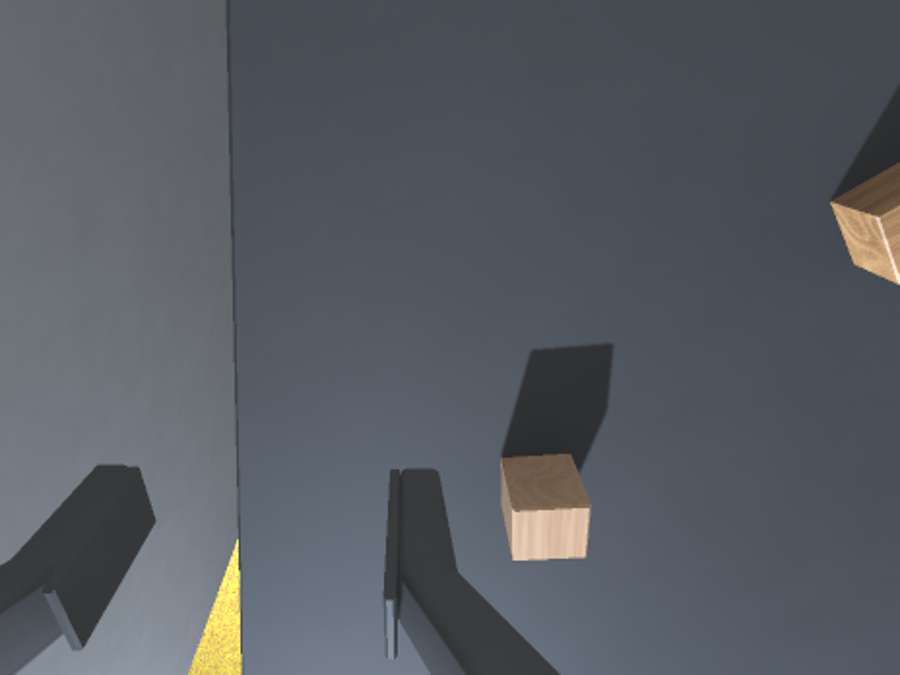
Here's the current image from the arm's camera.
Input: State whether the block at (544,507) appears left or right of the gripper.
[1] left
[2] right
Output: [2]
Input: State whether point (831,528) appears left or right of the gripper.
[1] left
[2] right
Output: [2]
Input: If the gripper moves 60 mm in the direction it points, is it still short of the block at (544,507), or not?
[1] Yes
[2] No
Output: [1]
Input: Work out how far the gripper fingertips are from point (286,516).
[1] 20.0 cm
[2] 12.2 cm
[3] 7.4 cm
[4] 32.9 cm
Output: [1]
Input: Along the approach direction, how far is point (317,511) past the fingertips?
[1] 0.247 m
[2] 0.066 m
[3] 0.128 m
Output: [3]
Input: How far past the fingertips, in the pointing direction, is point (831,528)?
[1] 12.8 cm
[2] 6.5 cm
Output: [1]
